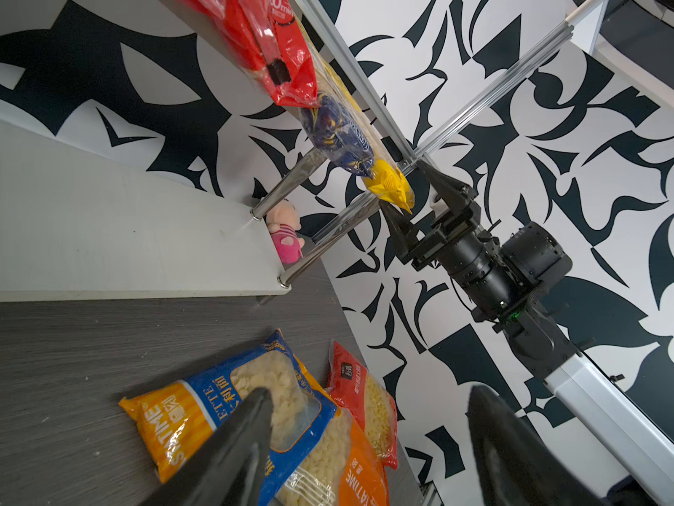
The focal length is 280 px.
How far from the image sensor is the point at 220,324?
0.503 meters

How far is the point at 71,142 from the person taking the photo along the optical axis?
0.499 metres

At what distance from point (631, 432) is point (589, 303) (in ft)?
1.321

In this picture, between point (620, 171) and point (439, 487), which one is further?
point (439, 487)

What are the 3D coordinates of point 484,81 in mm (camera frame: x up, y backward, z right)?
(456, -743, 420)

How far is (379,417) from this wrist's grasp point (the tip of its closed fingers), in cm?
60.4

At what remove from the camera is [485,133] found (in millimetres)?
777

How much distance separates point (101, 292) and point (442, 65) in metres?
0.757

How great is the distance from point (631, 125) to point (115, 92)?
105.4 cm

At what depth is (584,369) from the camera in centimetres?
30.0

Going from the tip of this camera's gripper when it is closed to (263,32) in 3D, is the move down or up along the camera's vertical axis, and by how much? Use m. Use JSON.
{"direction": "up", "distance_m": 0.149}

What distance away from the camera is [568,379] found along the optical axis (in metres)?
0.307

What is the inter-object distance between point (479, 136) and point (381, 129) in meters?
0.310

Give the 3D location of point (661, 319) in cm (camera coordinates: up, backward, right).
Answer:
(-13.2, -52.1, 67.9)

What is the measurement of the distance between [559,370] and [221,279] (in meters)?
0.473

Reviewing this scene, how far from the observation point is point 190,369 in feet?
1.384

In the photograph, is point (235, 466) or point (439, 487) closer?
point (235, 466)

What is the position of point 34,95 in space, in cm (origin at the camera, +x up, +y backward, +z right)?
(20.6, -43.7, -41.7)

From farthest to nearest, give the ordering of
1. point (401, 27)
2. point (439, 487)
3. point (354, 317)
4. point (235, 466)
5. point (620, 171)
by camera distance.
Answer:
point (354, 317)
point (439, 487)
point (620, 171)
point (401, 27)
point (235, 466)

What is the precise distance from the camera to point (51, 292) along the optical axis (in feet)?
0.978

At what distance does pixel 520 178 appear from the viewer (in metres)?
0.707

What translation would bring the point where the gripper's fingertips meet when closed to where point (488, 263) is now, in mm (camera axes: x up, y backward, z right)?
(35, -244, 183)

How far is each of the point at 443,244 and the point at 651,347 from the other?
1.934ft

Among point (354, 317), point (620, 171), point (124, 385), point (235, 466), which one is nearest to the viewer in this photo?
point (235, 466)

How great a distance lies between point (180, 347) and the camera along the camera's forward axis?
429mm

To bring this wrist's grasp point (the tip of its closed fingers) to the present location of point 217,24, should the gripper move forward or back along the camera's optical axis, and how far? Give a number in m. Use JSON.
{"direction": "forward", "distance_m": 0.037}

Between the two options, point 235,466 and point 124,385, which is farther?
point 124,385
